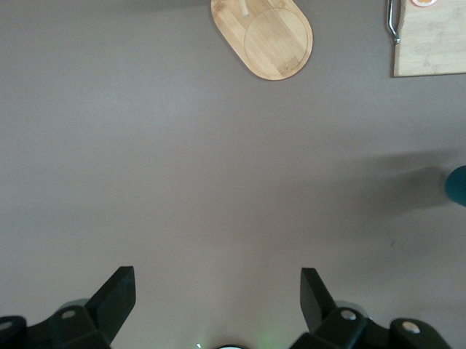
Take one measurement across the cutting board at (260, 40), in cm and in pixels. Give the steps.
Physical span ≈ 16.3 cm
Edge pixels: (226, 40), (312, 40)
Span in pixels = 312 - 226 = 86 px
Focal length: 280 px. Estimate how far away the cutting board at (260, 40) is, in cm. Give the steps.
Distance from the camera = focal length · physical span / span in pixels = 280 · 16.3 / 86 = 53.1 cm
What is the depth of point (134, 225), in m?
0.64
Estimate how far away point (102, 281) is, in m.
0.68
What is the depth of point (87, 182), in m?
0.62
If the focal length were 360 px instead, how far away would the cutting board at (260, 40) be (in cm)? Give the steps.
Distance from the camera = focal length · physical span / span in pixels = 360 · 16.3 / 86 = 68.2 cm
